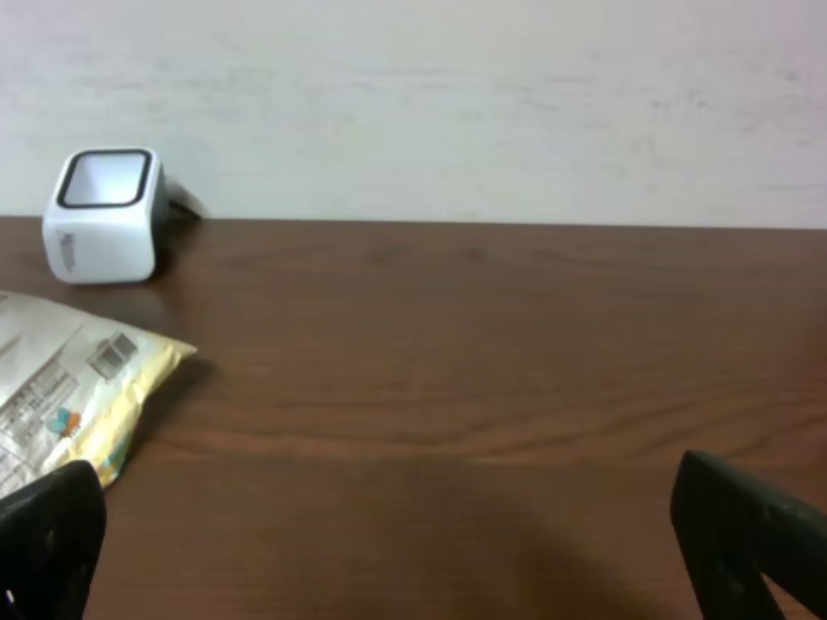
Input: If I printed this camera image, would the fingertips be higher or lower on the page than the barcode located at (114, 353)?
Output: lower
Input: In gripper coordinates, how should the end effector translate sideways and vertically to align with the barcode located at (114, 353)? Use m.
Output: 0.14 metres to the left, 0.07 metres down
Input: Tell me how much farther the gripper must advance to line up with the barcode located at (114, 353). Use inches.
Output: 7 inches
